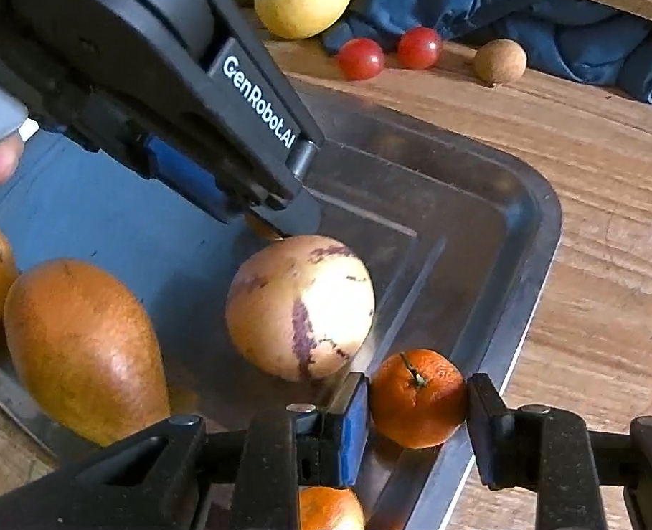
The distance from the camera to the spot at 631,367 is 6.9 inches.
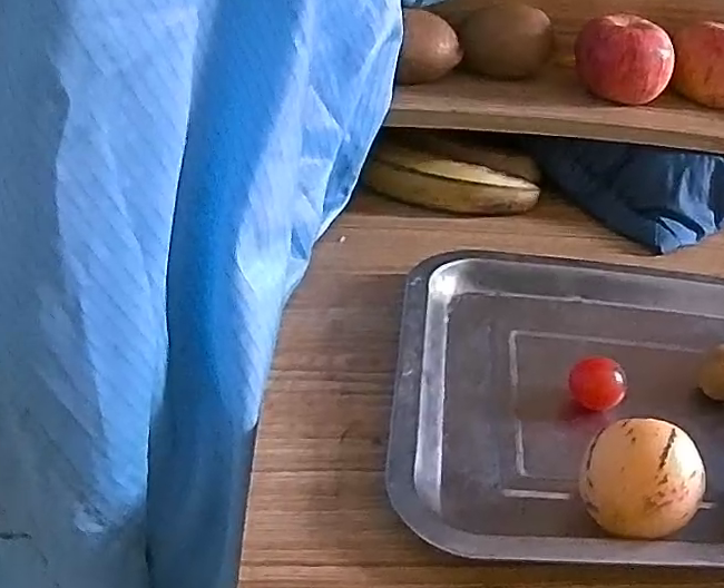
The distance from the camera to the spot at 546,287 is 17.0 inches.
